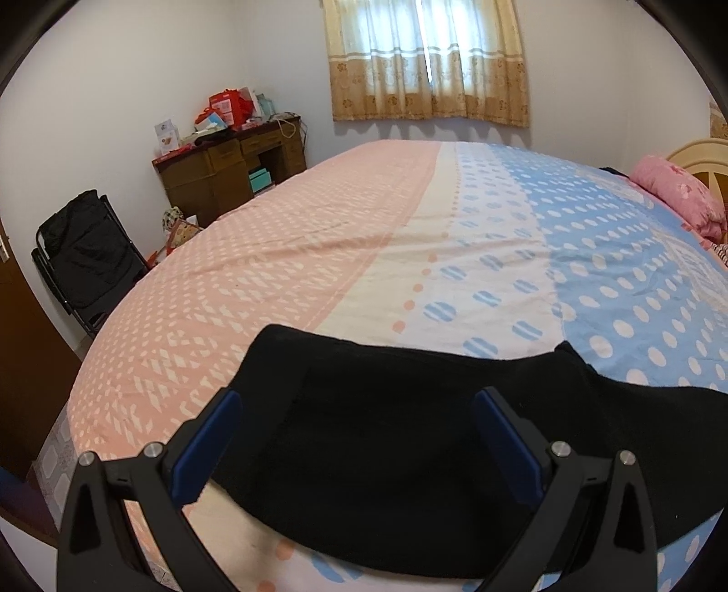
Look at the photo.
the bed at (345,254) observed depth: 0.342 metres
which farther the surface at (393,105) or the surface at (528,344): The surface at (393,105)
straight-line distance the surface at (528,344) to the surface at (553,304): 0.075 metres
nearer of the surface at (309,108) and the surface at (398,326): The surface at (398,326)
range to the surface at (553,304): 0.243 metres
